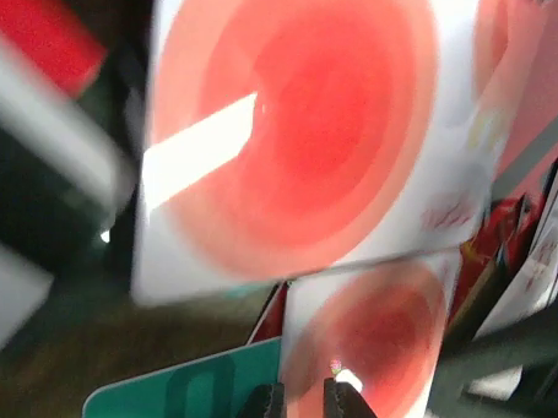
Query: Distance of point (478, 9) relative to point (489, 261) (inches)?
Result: 3.2
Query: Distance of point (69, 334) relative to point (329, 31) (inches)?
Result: 2.2
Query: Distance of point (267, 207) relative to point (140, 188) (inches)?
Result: 0.8
